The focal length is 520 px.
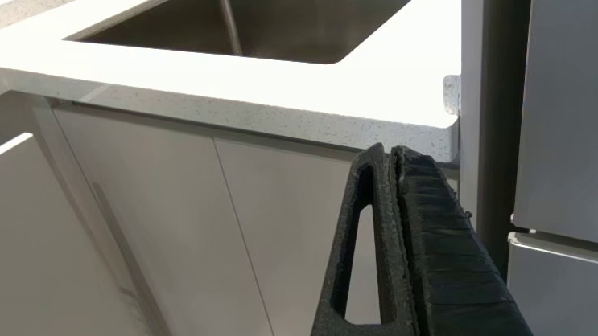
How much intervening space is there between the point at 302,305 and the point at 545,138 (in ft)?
1.666

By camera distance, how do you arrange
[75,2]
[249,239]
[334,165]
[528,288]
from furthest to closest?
[75,2] > [249,239] > [334,165] > [528,288]

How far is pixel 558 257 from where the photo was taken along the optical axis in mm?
391

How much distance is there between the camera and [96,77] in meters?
0.704

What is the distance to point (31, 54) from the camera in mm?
821

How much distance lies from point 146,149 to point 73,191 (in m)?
0.246

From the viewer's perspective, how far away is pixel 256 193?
2.239 ft

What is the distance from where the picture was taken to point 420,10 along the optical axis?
0.751 meters

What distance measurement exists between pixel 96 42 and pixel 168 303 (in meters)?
0.479

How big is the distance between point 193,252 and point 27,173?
0.849 ft

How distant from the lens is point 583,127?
1.117 feet

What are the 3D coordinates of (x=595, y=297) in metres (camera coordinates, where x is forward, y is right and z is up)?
(0.389, 0.237, -0.103)

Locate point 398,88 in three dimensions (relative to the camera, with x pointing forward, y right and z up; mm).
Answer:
(566, 109, 88)

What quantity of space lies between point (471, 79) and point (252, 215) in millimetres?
364

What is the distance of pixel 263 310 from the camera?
0.837 meters

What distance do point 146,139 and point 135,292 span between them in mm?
422

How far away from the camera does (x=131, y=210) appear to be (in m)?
0.859

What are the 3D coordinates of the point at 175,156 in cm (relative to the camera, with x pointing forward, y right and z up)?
(72.5, -16.7, 1.5)

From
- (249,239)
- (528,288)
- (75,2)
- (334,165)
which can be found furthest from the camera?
(75,2)

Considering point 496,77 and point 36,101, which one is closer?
point 496,77

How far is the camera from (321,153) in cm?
59.0

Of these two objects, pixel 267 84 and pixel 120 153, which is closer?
pixel 267 84

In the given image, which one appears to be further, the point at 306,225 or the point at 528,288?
the point at 306,225
